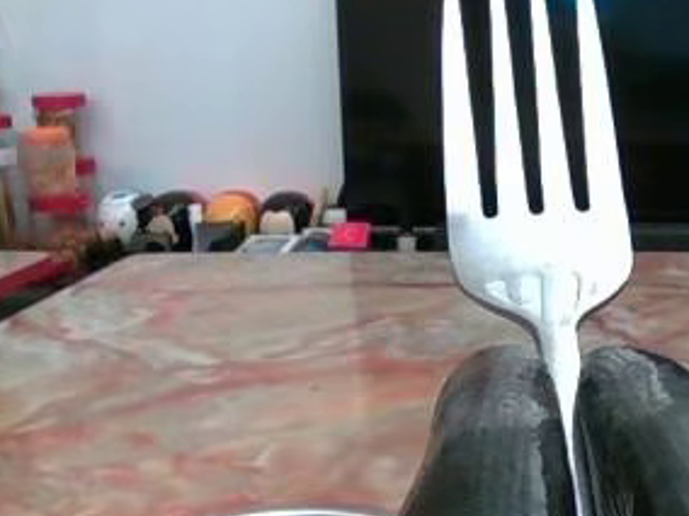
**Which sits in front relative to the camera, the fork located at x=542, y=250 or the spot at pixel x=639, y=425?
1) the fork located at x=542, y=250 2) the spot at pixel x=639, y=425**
2)

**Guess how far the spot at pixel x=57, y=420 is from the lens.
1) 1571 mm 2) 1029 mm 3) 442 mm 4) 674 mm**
4)

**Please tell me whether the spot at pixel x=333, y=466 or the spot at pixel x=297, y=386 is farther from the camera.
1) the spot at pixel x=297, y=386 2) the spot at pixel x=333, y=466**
1)

